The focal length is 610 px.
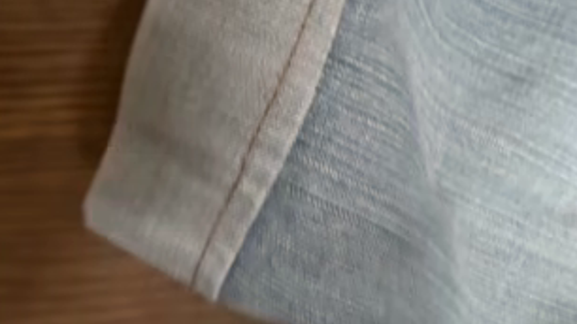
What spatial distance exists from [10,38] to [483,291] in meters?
0.146

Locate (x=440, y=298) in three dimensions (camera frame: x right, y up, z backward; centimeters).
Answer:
(4.1, -3.8, -16.9)

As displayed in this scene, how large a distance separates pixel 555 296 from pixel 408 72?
79 mm

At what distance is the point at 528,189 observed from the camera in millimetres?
178

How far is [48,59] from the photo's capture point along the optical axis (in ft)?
0.511

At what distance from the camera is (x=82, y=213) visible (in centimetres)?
15.9

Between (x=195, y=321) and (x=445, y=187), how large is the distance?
0.258 ft

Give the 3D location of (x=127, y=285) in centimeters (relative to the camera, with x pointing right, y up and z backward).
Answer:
(-4.4, -3.4, -16.2)

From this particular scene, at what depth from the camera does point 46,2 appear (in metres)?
0.155

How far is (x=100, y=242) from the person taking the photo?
16.0 centimetres

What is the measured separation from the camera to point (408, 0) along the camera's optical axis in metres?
0.169

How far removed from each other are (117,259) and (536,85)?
12.4 cm

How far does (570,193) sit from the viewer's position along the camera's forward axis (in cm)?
18.0

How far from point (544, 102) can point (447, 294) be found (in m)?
0.059

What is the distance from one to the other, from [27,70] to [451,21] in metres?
0.113

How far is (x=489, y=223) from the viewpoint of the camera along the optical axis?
0.177m

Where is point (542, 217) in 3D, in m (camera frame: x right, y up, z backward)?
(0.071, -0.016, -0.179)

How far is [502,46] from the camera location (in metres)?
0.174
